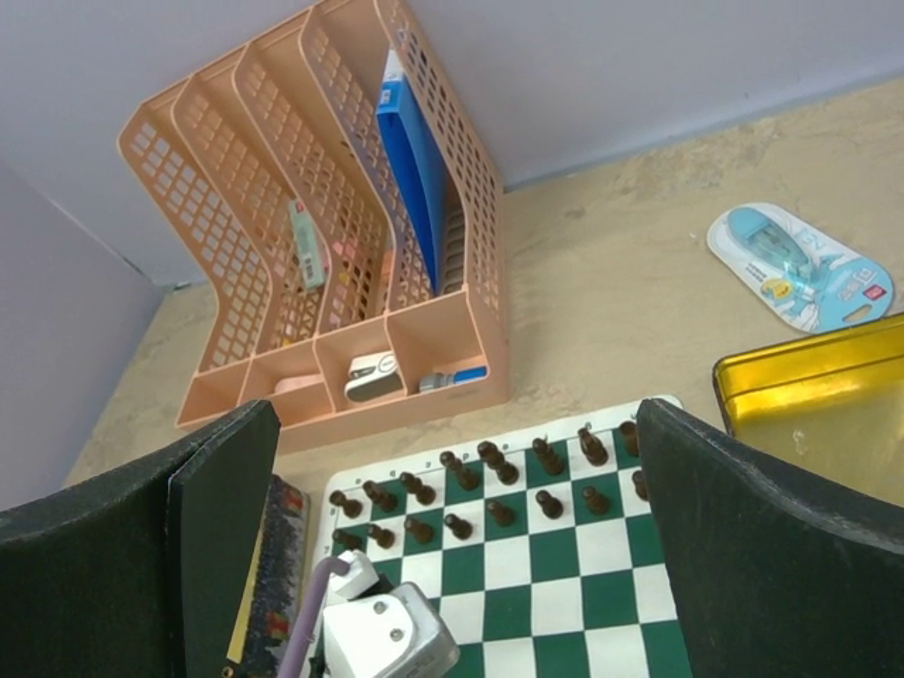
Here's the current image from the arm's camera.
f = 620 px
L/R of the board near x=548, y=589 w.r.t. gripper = right
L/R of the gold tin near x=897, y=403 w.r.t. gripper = right
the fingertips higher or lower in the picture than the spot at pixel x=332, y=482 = higher
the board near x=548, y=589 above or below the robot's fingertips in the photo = below
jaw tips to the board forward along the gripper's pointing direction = 56 millimetres
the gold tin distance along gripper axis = 140 millimetres
